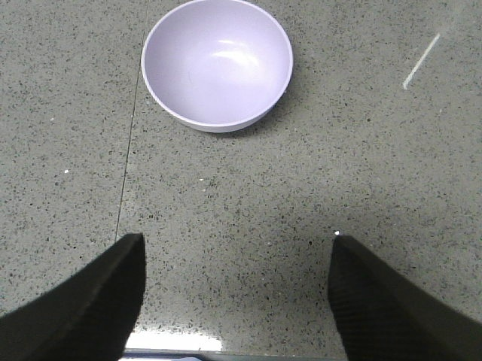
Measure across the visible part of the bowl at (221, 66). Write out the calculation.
Real size ≈ 13.2 cm
Edge pixels: (141, 66), (292, 66)
Apparent size = 292 − 141 = 151 px
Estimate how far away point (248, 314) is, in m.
0.315
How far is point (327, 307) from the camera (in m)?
0.318
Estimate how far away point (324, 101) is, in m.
0.382
